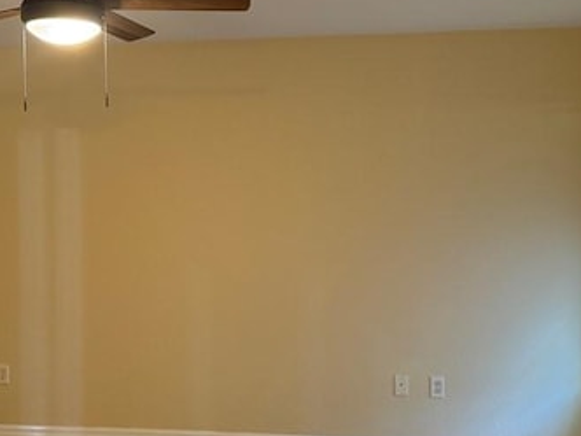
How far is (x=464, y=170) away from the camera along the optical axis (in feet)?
13.9

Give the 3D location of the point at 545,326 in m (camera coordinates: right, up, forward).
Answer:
(1.47, -0.63, 4.27)

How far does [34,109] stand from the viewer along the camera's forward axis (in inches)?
173

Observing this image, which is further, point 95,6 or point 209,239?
point 209,239

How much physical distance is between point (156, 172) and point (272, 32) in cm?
111

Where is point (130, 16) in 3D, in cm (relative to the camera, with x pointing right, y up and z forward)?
(-84, 106, 366)

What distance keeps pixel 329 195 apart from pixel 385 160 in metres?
0.39

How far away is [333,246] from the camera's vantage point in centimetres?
432

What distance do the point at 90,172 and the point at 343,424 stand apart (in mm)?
2201

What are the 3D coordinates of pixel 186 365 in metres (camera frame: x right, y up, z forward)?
(-0.65, -0.91, 4.41)

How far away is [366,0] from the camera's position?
3.41 metres

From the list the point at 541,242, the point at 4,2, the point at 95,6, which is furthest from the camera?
the point at 541,242

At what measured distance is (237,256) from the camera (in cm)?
436

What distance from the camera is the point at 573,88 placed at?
4.16 m

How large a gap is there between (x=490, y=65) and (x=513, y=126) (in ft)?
1.25

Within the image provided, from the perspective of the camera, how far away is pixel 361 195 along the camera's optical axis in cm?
429

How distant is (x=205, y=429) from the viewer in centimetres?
442

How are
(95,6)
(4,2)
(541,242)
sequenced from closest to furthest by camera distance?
(95,6) < (4,2) < (541,242)

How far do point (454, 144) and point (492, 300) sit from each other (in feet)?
3.09

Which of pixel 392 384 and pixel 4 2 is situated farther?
pixel 392 384

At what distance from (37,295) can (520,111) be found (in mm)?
3147

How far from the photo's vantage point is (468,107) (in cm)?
422
